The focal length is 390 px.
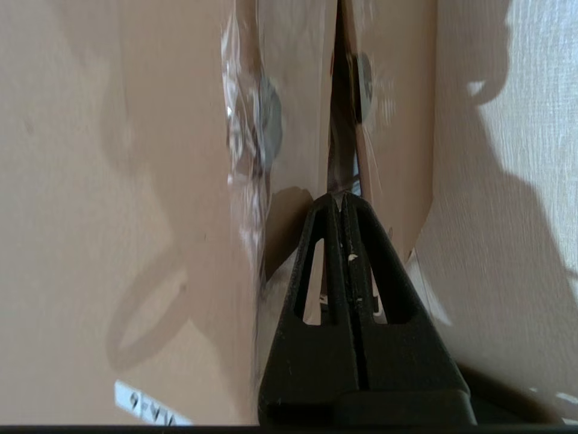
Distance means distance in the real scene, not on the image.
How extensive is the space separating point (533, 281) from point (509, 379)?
15.6 centimetres

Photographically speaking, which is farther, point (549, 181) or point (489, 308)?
point (489, 308)

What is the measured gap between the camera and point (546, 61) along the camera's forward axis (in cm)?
21.6

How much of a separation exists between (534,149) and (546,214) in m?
0.055

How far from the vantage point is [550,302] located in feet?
1.044

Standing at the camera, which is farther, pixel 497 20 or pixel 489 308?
pixel 489 308

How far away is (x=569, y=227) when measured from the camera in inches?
10.63

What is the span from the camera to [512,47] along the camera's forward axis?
22.1cm

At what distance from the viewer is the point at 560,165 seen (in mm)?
247

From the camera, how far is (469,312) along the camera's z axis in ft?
1.238

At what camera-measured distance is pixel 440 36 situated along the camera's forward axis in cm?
24.0

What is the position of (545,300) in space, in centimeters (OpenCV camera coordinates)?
(22.1, 7.2, 32.0)

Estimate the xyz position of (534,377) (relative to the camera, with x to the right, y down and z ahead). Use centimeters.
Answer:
(25.5, 16.7, 38.5)

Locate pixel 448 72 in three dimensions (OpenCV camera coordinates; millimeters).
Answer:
(106, -96, 251)

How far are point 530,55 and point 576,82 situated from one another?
3.1cm

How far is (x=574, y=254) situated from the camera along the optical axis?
0.281 m

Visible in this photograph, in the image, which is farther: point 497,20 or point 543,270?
point 543,270

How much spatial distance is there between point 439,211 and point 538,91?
122 millimetres

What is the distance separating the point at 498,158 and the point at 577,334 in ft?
0.615

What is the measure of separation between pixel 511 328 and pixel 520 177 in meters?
0.172

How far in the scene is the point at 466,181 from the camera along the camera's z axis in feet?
0.961
